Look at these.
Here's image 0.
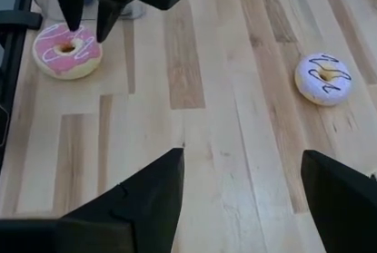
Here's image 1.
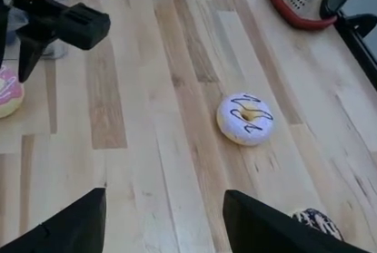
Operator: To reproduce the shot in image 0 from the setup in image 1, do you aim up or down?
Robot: Down.
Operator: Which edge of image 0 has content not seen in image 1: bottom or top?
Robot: Bottom.
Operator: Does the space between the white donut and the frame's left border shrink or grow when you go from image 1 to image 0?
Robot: Grow.
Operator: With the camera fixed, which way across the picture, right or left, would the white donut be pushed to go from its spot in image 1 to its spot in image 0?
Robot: Right.
